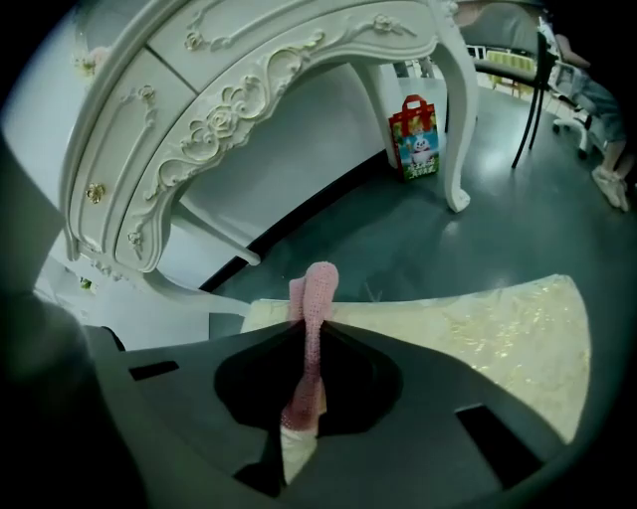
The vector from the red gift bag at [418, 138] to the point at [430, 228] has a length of thirty-five centimetres.
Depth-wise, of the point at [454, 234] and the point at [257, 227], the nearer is the point at [454, 234].
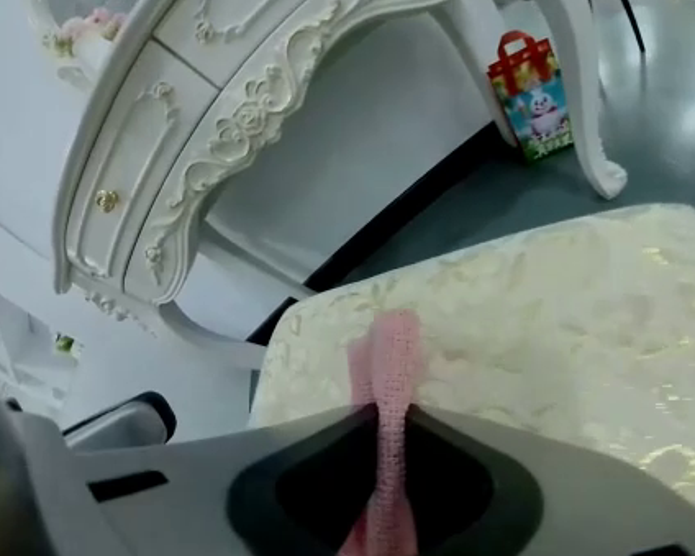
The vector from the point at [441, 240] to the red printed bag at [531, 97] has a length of forty-seven centimetres.
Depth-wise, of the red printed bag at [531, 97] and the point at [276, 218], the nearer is the red printed bag at [531, 97].
